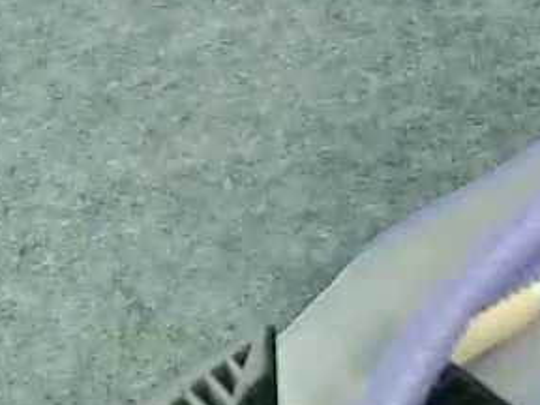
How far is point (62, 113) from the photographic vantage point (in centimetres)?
35.2

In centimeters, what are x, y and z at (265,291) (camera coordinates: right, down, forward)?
(-0.2, 3.3, 31.4)

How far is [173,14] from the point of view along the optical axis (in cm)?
36.9

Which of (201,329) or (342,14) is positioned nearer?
(201,329)

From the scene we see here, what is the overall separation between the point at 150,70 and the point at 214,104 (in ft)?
0.103

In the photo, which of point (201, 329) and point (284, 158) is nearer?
point (201, 329)

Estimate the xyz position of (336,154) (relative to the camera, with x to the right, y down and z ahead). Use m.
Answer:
(0.026, -0.019, 0.335)

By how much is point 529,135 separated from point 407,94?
0.052 meters

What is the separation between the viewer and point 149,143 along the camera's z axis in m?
0.343

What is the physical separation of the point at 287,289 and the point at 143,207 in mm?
65

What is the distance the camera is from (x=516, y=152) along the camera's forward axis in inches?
12.97

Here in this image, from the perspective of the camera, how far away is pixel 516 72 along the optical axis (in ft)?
1.133

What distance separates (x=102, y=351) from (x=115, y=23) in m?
0.143

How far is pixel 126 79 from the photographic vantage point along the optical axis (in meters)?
0.357

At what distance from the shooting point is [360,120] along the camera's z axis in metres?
0.341

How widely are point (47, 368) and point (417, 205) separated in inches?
5.83

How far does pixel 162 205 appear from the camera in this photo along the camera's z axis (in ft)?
1.087

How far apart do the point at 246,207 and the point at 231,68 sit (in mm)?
64

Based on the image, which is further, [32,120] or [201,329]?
[32,120]

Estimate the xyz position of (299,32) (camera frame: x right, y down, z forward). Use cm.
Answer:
(1.2, -7.2, 36.1)

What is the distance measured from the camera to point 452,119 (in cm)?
33.8
